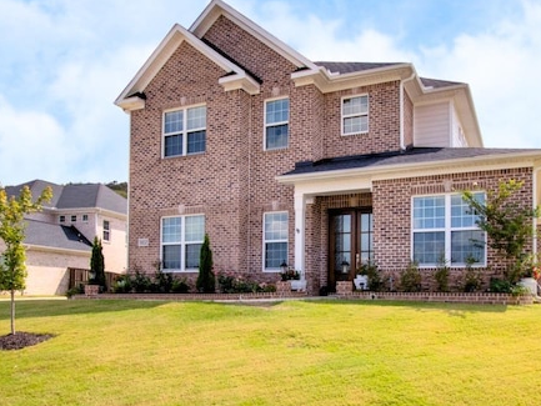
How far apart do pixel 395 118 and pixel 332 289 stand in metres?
5.68

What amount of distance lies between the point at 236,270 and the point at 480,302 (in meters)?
7.82

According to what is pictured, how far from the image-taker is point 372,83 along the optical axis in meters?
16.5

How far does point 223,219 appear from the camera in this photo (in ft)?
56.8

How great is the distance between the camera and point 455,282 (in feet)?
43.0

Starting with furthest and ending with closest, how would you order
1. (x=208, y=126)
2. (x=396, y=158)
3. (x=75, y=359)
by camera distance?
(x=208, y=126)
(x=396, y=158)
(x=75, y=359)

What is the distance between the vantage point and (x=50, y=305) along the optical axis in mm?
14841

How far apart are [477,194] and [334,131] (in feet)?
18.7

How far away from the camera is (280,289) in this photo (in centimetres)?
1513

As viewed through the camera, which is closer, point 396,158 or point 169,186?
point 396,158

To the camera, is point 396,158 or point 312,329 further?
point 396,158

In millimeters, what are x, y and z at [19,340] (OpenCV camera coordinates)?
(-4427, 2436, 9726)

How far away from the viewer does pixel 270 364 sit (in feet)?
24.3

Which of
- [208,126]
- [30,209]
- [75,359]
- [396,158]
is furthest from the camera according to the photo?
[208,126]

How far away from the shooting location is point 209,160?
17.9 m

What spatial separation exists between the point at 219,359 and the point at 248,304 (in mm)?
4805

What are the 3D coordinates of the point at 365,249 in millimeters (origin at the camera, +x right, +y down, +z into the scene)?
(2890, 1404, 15785)

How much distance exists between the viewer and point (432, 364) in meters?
6.95

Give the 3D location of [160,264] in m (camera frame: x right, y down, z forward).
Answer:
(-3.75, 2.10, 18.46)

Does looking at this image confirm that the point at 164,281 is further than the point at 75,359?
Yes

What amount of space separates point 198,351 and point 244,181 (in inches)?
376

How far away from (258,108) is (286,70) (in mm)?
1590

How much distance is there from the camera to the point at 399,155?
15.4 meters
